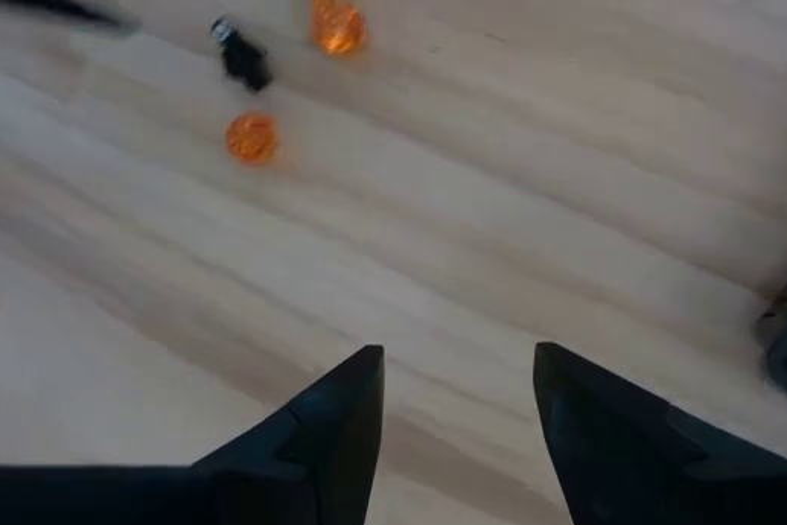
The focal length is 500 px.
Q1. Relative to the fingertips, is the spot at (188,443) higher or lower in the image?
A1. lower

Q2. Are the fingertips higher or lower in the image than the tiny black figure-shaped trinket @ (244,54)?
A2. lower

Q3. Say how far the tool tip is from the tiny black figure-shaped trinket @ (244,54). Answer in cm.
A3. 19.6 cm

